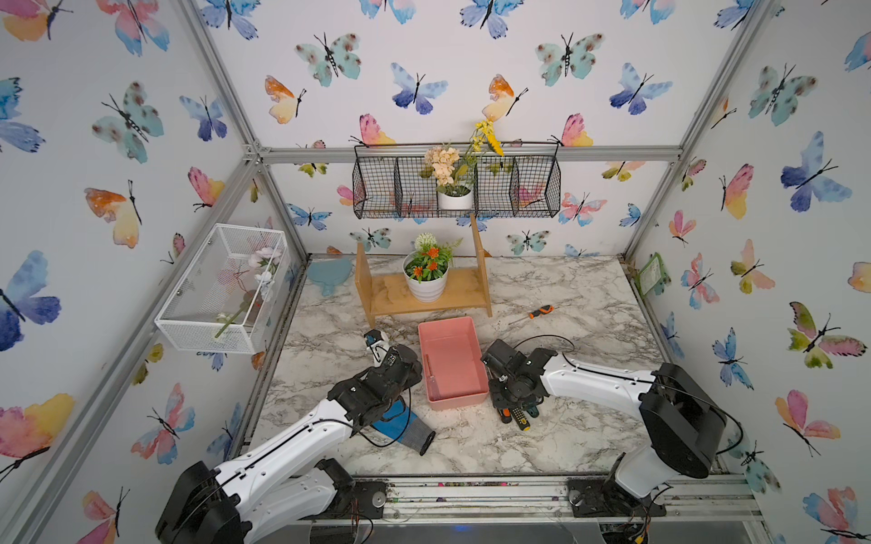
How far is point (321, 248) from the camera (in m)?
1.247
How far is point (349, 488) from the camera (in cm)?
66.7
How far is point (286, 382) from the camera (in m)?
0.934
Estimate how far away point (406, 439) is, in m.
0.810
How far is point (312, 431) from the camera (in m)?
0.503
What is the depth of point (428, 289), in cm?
95.1
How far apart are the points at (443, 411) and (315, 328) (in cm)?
46.9
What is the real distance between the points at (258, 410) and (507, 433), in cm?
65.1
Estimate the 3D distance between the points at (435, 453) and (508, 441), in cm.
17.9
